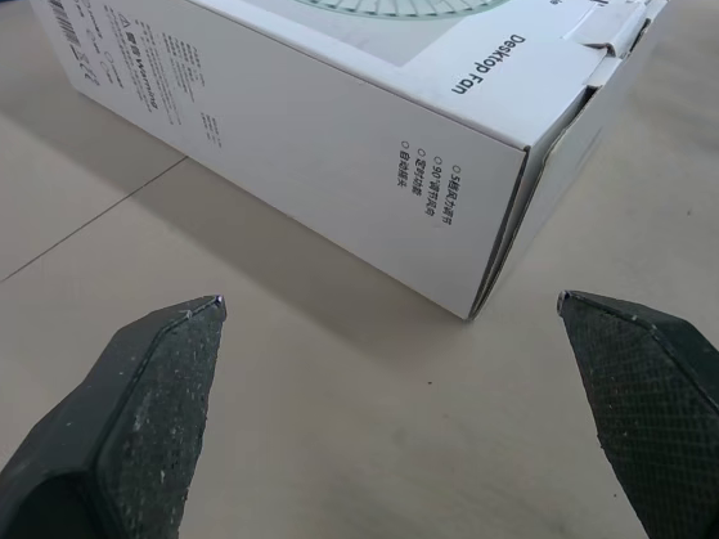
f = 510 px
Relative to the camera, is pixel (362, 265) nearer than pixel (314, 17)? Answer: no
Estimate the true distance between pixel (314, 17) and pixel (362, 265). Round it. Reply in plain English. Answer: The vector from pixel (314, 17) to pixel (362, 265) has a length of 9 centimetres.
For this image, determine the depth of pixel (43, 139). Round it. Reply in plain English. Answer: The camera depth at pixel (43, 139) is 25 centimetres.
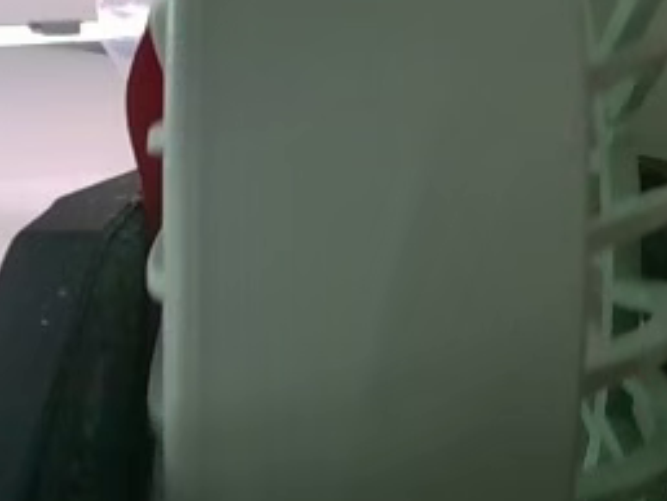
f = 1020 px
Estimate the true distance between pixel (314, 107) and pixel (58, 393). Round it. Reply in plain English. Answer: The vector from pixel (314, 107) to pixel (58, 393) has a length of 2 centimetres.
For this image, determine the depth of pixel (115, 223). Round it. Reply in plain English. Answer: The camera depth at pixel (115, 223) is 7 centimetres.
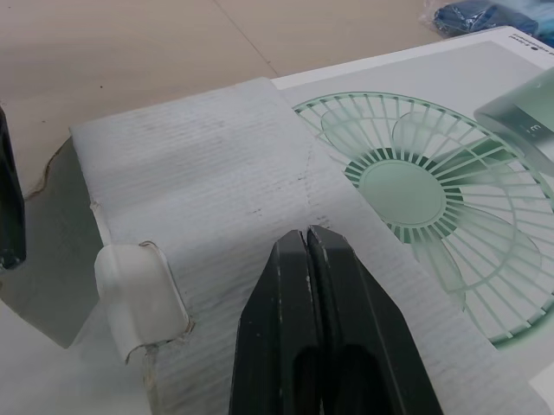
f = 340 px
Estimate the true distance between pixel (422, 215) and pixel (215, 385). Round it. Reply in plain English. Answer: The vector from pixel (422, 215) to pixel (215, 385) has a length of 8 centimetres.
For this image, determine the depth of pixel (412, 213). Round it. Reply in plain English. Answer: The camera depth at pixel (412, 213) is 12 centimetres.
